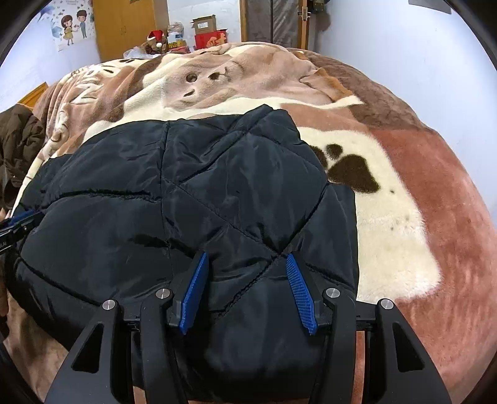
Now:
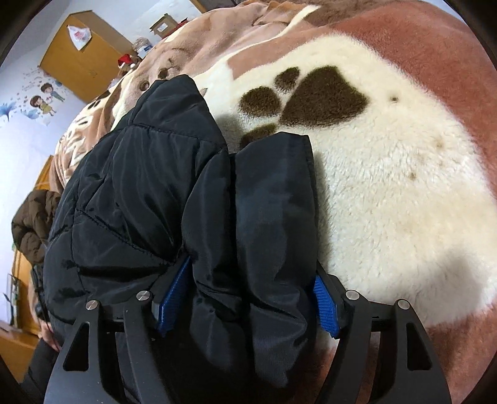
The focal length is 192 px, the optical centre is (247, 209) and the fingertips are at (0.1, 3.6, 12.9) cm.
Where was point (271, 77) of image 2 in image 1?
[323, 143]
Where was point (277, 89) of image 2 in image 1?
[327, 154]
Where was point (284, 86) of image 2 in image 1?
[332, 155]
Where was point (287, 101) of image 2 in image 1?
[332, 166]
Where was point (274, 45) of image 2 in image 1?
[325, 117]
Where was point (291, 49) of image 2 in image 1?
[338, 129]
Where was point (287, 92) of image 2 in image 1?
[333, 160]
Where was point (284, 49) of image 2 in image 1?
[332, 125]
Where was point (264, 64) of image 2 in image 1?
[317, 128]
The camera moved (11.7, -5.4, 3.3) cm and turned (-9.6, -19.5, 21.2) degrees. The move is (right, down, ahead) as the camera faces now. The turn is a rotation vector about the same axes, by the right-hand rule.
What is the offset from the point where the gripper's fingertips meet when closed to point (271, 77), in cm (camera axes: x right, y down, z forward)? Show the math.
In image 1: (323, 143)
Lens distortion: significant, but it mostly cancels in the depth
Corrected for the turn = (323, 143) rotated by (9.6, 19.5, -21.2) degrees = (377, 40)
Parallax in x = 377 − 271 = 106 px
Pixels from centre = 377 − 247 = 130 px
Depth = (focal length × move right − pixels from centre × move ahead) ÷ parallax = (192 × 11.7 − 130 × 3.3) ÷ 106 = (2246.4 − 429) ÷ 106 = 1817.4 ÷ 106 = 17.1 cm
Right of the camera ≈ 2.6 cm
Down from the camera ≈ -14.3 cm
Offset = (right, down, depth) − fingertips = (2.6, -14.3, 17.1) − (0.1, 3.6, 12.9) = (2.5, -17.9, 4.2) cm
Would closing now pinch that exact spot? no
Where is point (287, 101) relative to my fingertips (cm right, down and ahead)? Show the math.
In image 1: (332, 166)
Lens distortion: too large to triangulate
Depth by eye ≈ 14.1 cm
Right of the camera ≈ 3.4 cm
Down from the camera ≈ -9.1 cm
Offset = (right, down, depth) − fingertips = (3.4, -9.1, 14.1) − (0.1, 3.6, 12.9) = (3.3, -12.7, 1.2) cm
Would closing now pinch that exact spot? no
